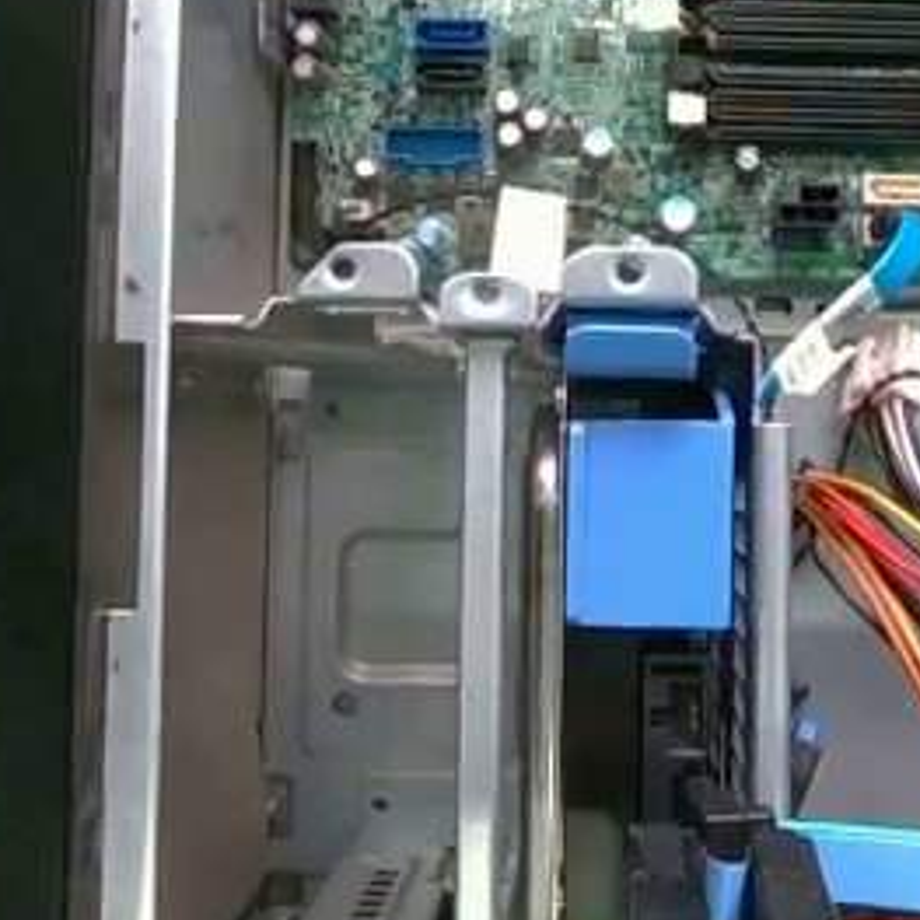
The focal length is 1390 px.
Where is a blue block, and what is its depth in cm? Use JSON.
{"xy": [648, 480], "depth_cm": 17.6}
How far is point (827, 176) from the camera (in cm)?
32.1
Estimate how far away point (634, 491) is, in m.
0.176
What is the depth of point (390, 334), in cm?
20.7
